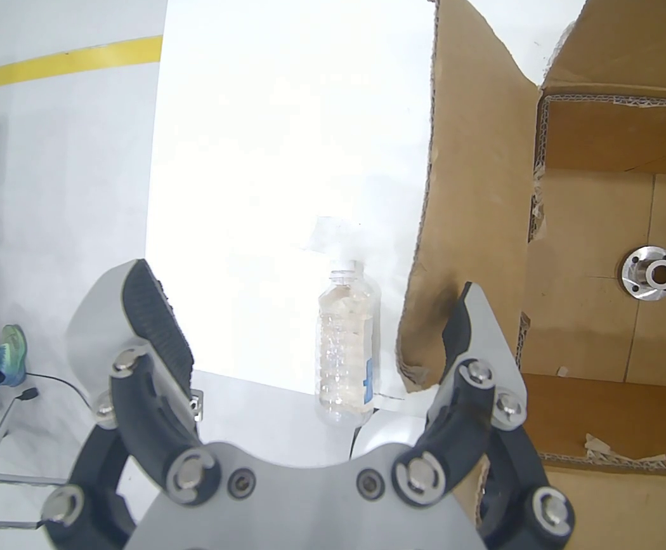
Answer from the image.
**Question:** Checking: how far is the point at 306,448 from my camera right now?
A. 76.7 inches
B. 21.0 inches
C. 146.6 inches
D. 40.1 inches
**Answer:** D. 40.1 inches

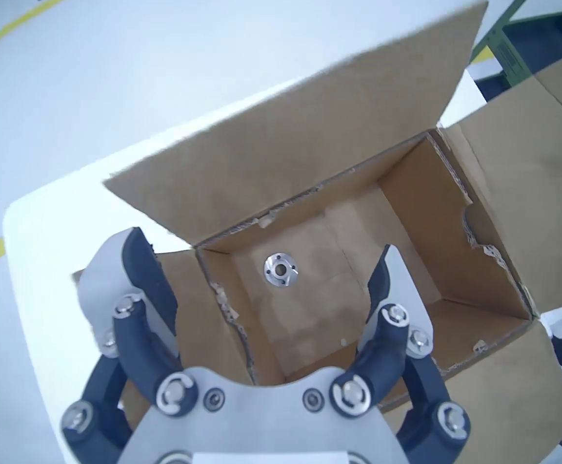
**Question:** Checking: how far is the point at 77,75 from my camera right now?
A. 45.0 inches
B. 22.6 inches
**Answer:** A. 45.0 inches

